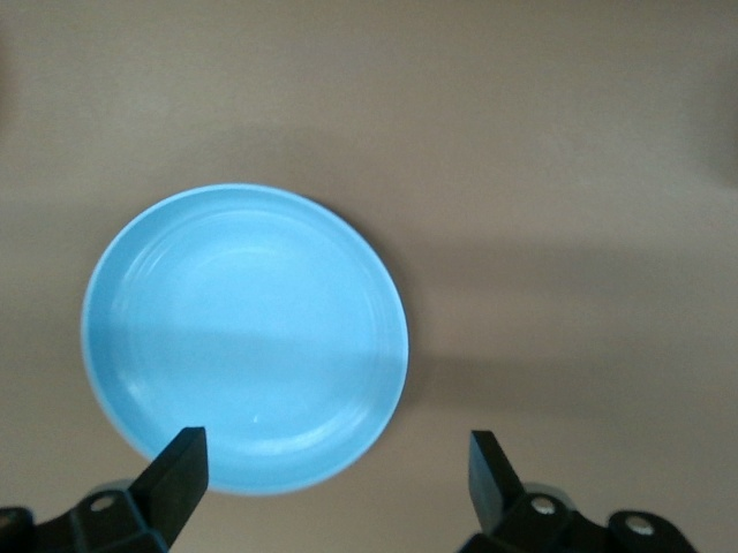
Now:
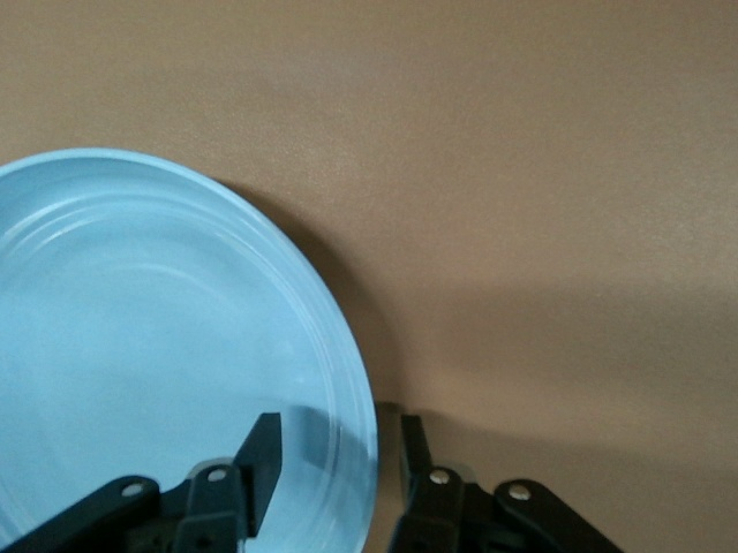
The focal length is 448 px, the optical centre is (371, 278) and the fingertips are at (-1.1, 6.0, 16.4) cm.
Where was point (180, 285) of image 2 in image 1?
[276, 260]
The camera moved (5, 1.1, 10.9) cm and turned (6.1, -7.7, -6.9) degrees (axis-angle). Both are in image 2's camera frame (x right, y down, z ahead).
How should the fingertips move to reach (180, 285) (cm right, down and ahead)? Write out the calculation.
Match in image 1: (276, 260)
Lens distortion: small
Corrected for the turn = (276, 260) rotated by (-6.1, 7.7, 6.9) degrees = (337, 300)
Parallax in x = 337 - 180 = 157 px
Pixels from centre = 337 - 371 = -34 px
Depth = (focal length · move right - pixels from centre · move ahead) / parallax = (448 · 5 - (-34) · 10.9) / 157 = (2240 - (-370.6)) / 157 = 2610.6 / 157 = 16.6 cm
Right of the camera = (x - centre x) · depth / focal length = (180 - 371) · 16.6 / 448 = -7.1 cm
Down from the camera = (y - centre y) · depth / focal length = (285 - 278) · 16.6 / 448 = 0.3 cm
Offset = (right, down, depth) - fingertips = (-7.1, 0.3, 16.6) - (-1.1, 6.0, 16.4) = (-6.0, -5.7, 0.2) cm
Is that point where the fingertips would close? no
